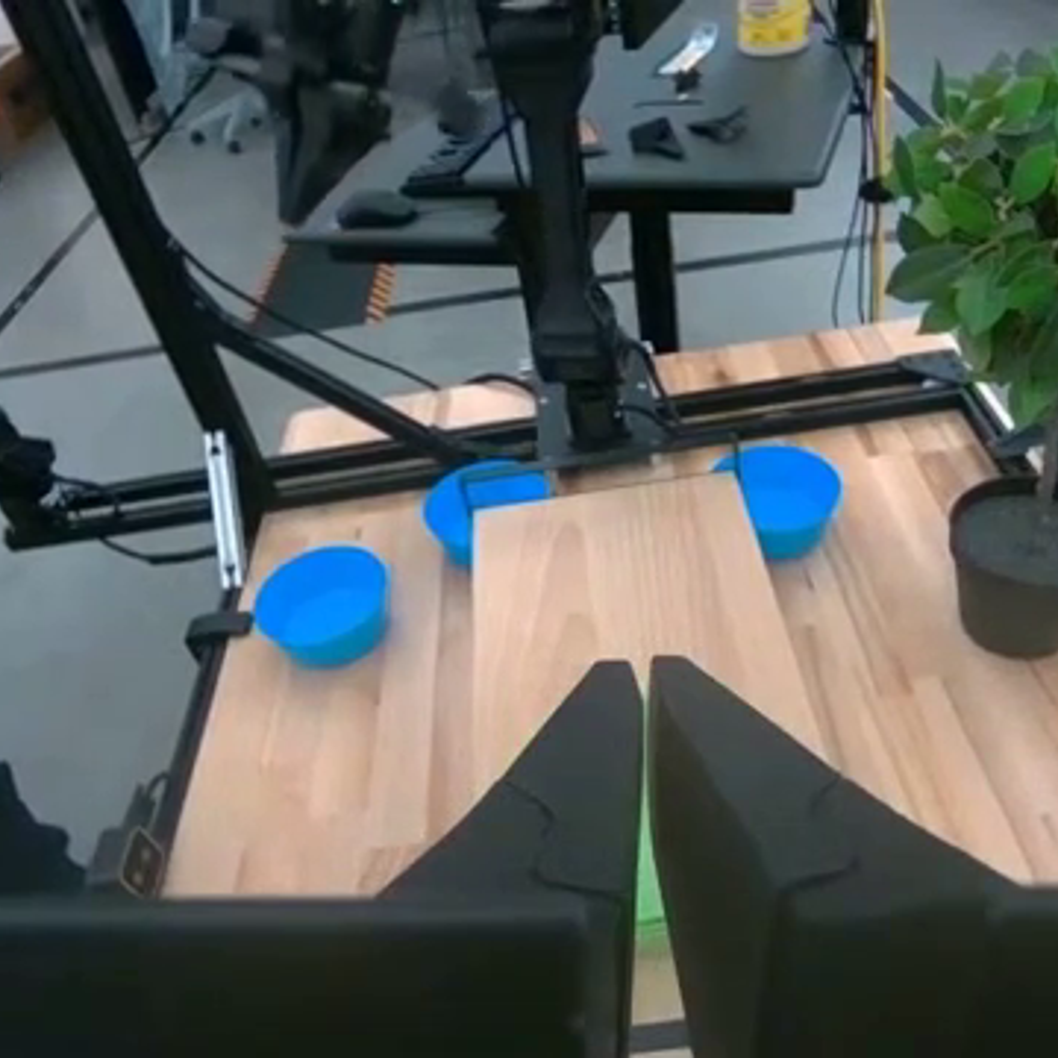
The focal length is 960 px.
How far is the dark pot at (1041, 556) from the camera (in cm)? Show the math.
True size ≈ 11.3 cm
Edges: (1040, 504), (1040, 656)
Size in pixels = 656 - 504 = 152 px
Depth = focal length × true size / size in pixels = 960 × 11.3 / 152 = 71.4 cm
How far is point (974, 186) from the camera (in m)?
0.48
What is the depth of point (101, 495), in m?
1.03
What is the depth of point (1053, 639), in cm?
69.6
